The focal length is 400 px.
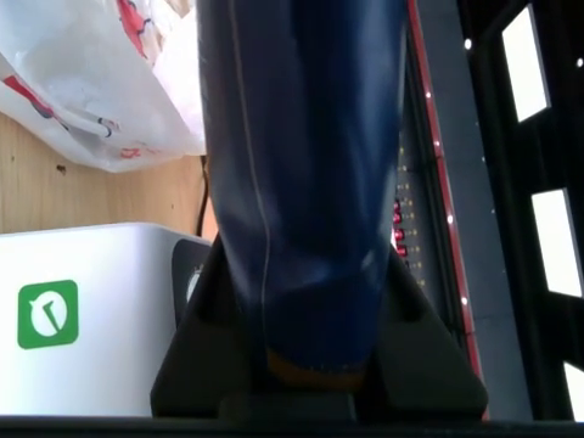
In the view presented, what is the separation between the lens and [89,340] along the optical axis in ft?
0.36

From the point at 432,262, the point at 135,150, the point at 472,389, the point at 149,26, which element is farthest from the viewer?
the point at 432,262

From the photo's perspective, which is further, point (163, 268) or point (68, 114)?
point (68, 114)

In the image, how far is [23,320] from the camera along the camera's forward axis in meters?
0.11

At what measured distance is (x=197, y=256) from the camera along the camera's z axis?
14.7 centimetres

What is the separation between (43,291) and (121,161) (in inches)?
3.27

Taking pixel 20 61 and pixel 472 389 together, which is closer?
pixel 472 389

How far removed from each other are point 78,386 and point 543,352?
324.1 cm

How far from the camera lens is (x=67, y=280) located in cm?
11.4

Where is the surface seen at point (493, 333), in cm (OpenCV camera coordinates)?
(115.3, 66.5, 237.6)

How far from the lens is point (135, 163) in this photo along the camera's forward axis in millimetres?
197

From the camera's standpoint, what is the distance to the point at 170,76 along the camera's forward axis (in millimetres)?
274

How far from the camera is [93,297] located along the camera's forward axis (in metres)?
0.11

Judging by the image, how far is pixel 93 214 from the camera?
18.8 centimetres

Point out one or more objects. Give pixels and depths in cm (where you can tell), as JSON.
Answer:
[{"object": "scanner box", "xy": [79, 323], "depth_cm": 11.2}, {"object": "bag", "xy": [60, 85], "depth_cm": 13.8}, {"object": "blue tube", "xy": [298, 181]}]

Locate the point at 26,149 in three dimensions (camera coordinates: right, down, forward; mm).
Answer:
(-104, -27, 147)

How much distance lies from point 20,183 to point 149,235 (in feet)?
0.20

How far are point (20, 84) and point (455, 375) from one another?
149mm
